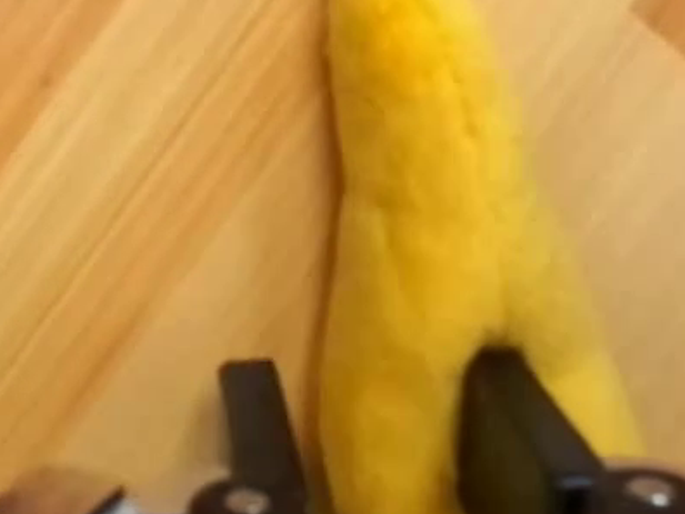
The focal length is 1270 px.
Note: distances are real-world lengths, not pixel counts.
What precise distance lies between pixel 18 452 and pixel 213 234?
42 mm

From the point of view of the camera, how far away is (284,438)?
14.5 cm

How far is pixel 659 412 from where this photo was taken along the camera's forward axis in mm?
203

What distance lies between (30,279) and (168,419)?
0.093 ft

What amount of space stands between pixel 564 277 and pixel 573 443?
34mm

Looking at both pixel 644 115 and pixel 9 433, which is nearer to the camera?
pixel 9 433

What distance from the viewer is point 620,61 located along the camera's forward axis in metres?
0.202

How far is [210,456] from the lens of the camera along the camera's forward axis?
18.1 centimetres

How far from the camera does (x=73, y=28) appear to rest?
0.585 ft

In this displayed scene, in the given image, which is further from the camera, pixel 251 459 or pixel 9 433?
pixel 9 433

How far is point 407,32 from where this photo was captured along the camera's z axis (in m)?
0.168

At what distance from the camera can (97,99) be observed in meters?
0.179

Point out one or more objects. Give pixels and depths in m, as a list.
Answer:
- orange-brown wooden tabletop (125, 255): 0.180 m
- yellow-orange plush carrot (429, 184): 0.164 m

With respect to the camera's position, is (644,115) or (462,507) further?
(644,115)

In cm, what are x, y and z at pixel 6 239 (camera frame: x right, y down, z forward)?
(-4.8, -0.3, 17.7)

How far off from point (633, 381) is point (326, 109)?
0.064 m

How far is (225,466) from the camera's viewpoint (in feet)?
0.600

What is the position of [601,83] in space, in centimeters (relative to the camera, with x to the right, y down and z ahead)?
(3.9, -2.6, 20.2)
